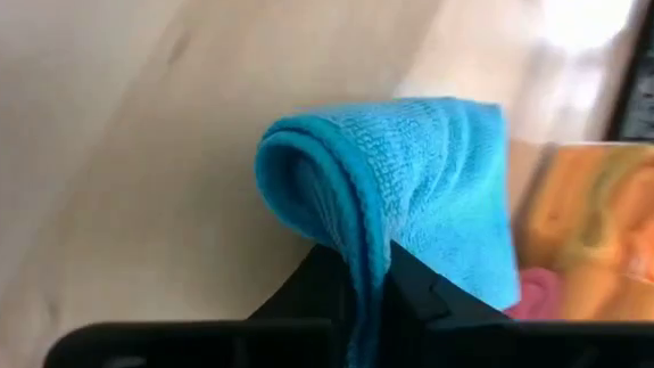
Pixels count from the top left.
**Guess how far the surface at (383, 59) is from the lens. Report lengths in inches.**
About 6.4 in

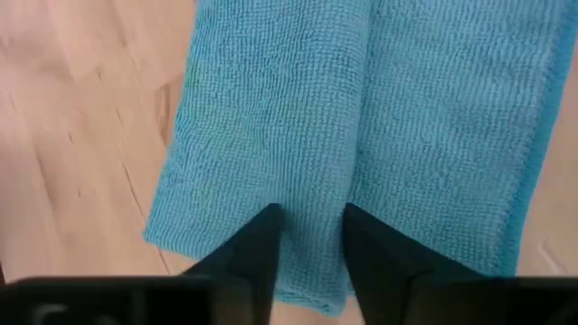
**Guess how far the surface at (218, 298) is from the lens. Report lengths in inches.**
About 1.7 in

